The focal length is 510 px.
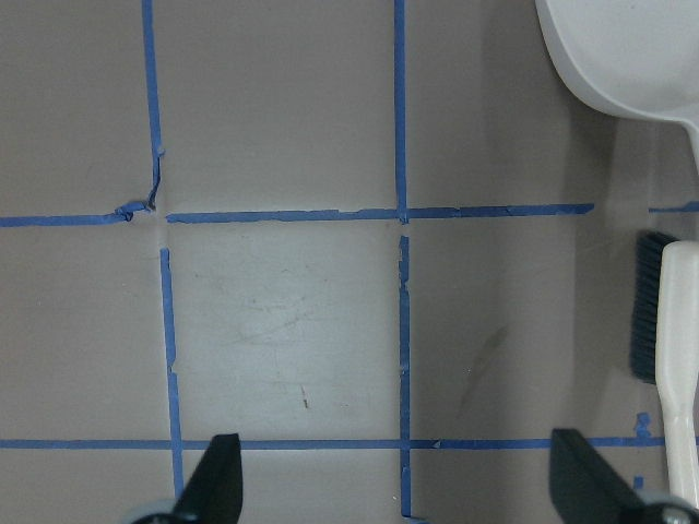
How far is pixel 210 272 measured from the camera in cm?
51.2

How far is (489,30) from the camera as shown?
1.557 ft

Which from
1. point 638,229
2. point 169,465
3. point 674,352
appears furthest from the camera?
point 169,465

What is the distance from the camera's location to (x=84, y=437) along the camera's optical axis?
537 mm

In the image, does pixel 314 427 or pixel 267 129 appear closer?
pixel 267 129

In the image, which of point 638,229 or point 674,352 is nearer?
point 674,352

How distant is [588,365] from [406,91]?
32.6 cm

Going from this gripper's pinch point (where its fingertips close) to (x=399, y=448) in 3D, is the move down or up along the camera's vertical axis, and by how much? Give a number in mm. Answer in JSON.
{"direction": "down", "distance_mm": 134}

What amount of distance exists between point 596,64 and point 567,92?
0.036 m

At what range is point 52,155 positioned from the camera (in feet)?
1.647

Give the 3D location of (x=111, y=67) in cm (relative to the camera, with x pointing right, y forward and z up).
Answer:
(-23.3, 49.0, 19.1)

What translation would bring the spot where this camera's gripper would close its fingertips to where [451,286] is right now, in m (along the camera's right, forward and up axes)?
(0.086, 0.345, 0.035)

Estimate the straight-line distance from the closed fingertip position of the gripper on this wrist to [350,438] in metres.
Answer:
0.388

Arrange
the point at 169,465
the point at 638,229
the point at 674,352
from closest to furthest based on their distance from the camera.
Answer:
1. the point at 674,352
2. the point at 638,229
3. the point at 169,465

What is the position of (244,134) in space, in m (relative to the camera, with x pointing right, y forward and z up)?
(-0.106, 0.494, 0.126)

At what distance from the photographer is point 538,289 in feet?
1.647

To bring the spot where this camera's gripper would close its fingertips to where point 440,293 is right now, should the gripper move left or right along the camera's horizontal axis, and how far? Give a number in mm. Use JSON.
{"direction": "right", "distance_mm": 76}

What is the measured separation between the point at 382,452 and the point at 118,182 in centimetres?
38.4

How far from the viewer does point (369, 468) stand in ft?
1.741

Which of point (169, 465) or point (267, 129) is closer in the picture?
point (267, 129)

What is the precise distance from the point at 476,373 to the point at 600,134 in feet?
0.858

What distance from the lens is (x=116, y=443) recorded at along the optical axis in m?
0.537

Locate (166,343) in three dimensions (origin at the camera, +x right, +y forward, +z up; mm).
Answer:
(-191, 522, -82)

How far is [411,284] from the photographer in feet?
1.661

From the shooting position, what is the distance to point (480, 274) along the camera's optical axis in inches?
19.78

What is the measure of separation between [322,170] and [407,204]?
0.295ft

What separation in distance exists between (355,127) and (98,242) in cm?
28.3
